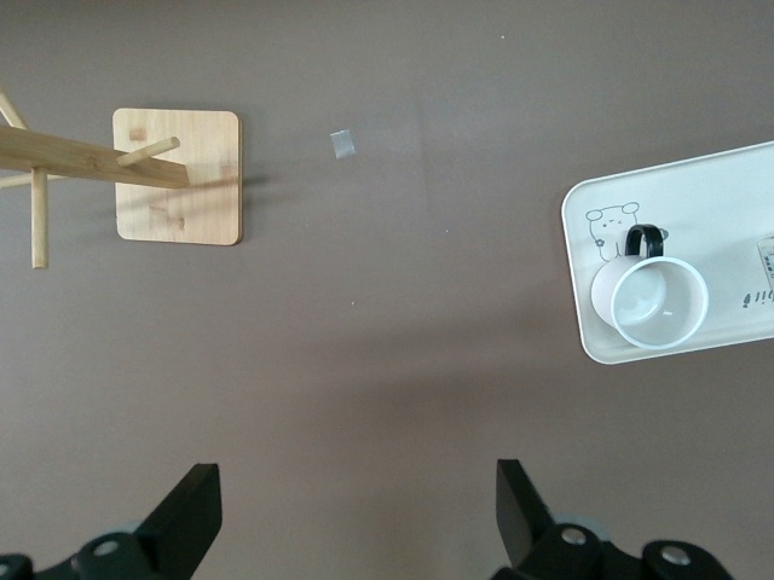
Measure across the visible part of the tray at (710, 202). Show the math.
Physical size ≈ 22.4 cm
Edges: (664, 164), (695, 350)
Apparent size = √((695 − 664)² + (350 − 164)²) = 189 px
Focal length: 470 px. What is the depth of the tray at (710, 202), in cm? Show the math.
Depth = focal length × physical size / apparent size = 470 × 22.4 / 189 = 55.7 cm
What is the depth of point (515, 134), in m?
0.543
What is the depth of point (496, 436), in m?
0.598
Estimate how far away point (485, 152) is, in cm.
54.9
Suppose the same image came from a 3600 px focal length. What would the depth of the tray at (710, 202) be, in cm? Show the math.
Depth = focal length × physical size / apparent size = 3600 × 22.4 / 189 = 426.7 cm
